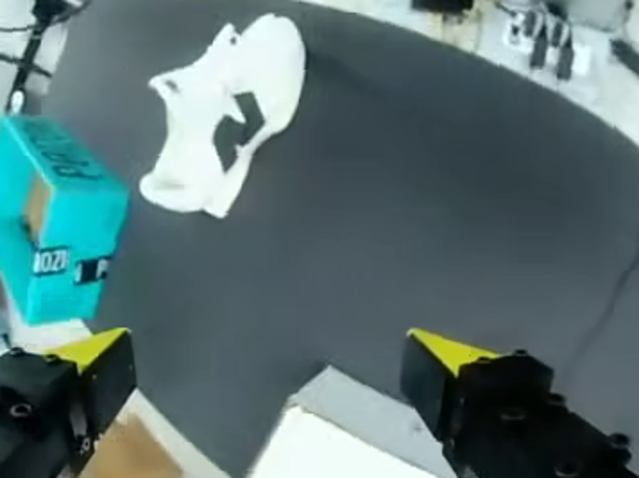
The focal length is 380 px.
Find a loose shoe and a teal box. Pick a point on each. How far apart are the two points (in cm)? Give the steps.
Loose shoe: at (226, 113), depth: about 43.9 cm
Teal box: at (56, 219), depth: about 51.8 cm
Offset in the image plane: about 31.0 cm
Depth offset = 51.8 - 43.9 = 7.9 cm
Total distance = sqrt(offset in the image plane^2 + depth offset^2) = sqrt(31.0^2 + 7.9^2) = 32.0 cm
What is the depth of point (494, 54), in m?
0.892
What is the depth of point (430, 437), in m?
0.319
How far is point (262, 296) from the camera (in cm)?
48.9
